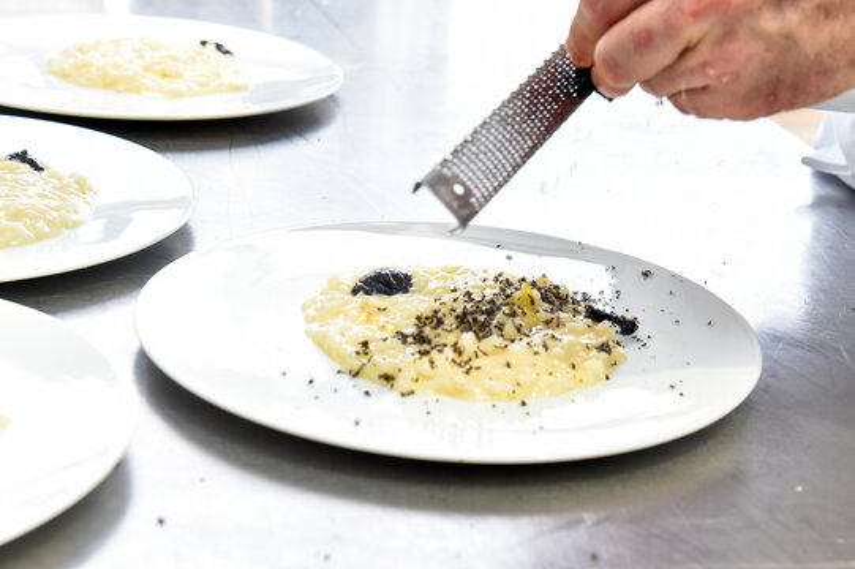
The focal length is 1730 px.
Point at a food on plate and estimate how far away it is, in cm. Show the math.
Pixel: (467, 332)
Endpoints: (305, 320), (621, 348)
Size in pixels = sqrt((621 - 305)^2 + (348 - 320)^2) = 317 px
Real size: about 15.1 cm
Distance from the camera = focal length * real size / size in pixels = 1730 * 15.1 / 317 = 82.4 cm
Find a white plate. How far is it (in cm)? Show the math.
Pixel: (274, 356)
Endpoints: (136, 323), (757, 375)
Size in pixels = sqrt((757 - 136)^2 + (375 - 323)^2) = 623 px
Real size: about 28.8 cm
Distance from the camera = focal length * real size / size in pixels = 1730 * 28.8 / 623 = 80.0 cm
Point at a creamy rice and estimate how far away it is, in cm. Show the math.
Pixel: (149, 67)
Endpoints: (48, 62), (244, 75)
Size in pixels = sqrt((244 - 48)^2 + (75 - 62)^2) = 196 px
Real size: about 13.5 cm
Distance from the camera = focal length * real size / size in pixels = 1730 * 13.5 / 196 = 119.2 cm
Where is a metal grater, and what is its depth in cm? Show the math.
Pixel: (508, 138)
Endpoints: (443, 203), (577, 68)
Size in pixels = sqrt((577 - 443)^2 + (203 - 68)^2) = 190 px
Real size: about 8.8 cm
Distance from the camera = focal length * real size / size in pixels = 1730 * 8.8 / 190 = 80.1 cm
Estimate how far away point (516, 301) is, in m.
0.852
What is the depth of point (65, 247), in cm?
87.6
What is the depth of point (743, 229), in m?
1.051
